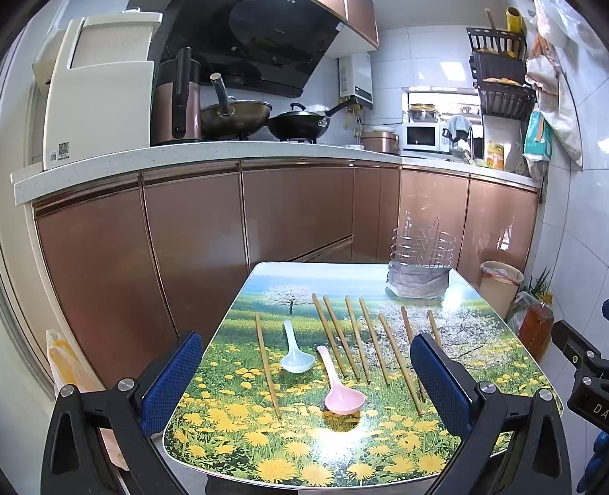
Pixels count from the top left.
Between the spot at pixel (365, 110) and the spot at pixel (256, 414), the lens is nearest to the spot at pixel (256, 414).
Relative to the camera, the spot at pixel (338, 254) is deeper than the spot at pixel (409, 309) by 56.6 centimetres.
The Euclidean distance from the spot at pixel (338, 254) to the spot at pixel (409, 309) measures 58.0 centimetres.
